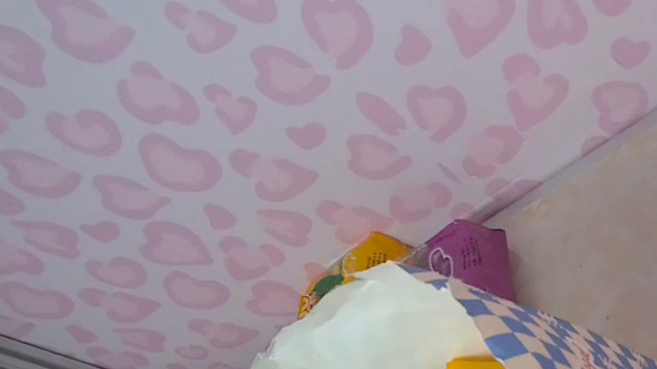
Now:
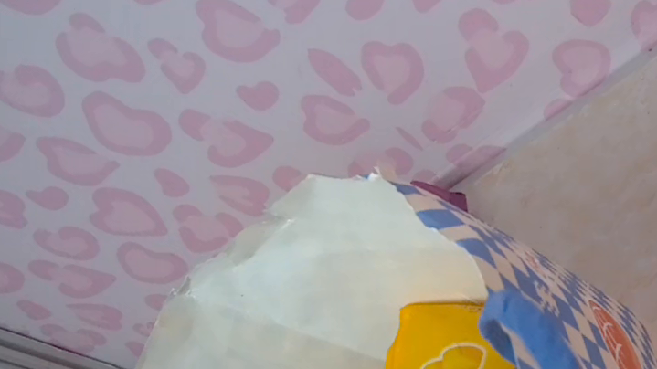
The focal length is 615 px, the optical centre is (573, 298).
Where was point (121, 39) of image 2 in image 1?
[178, 85]
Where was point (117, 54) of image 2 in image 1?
[174, 98]
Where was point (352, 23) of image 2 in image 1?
[399, 68]
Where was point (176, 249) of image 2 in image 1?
[220, 278]
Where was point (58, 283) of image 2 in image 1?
[106, 309]
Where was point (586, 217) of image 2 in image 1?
[627, 259]
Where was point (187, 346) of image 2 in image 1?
out of view
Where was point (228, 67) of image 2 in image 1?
[279, 109]
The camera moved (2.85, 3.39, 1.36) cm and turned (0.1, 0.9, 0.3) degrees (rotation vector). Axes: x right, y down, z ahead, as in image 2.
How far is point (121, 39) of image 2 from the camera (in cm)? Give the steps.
In image 1: (178, 85)
Lens distortion: small, but non-square pixels can throw off triangulation
Depth: about 53.2 cm
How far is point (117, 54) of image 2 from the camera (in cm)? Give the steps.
In image 1: (174, 98)
Lens distortion: small, but non-square pixels can throw off triangulation
Depth: about 54.0 cm
